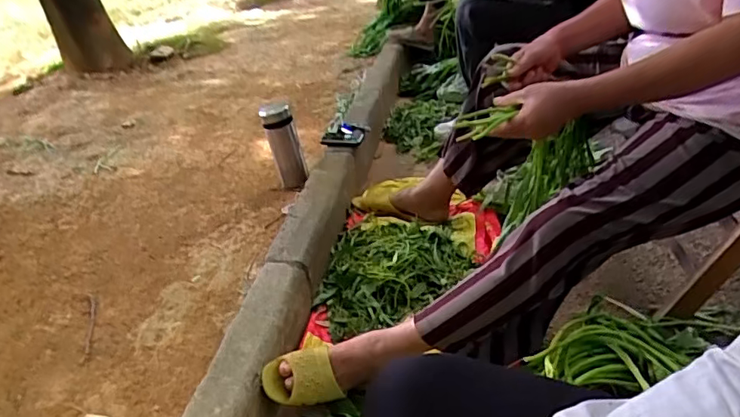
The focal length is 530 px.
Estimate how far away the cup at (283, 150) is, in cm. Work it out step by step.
Edge pixels: (271, 102), (300, 188)
Actual span ≈ 26.0 cm
Span in pixels = √((300 − 271)² + (188 − 102)²) = 91 px
Depth = focal length × actual span / span in pixels = 530 × 26.0 / 91 = 151.4 cm
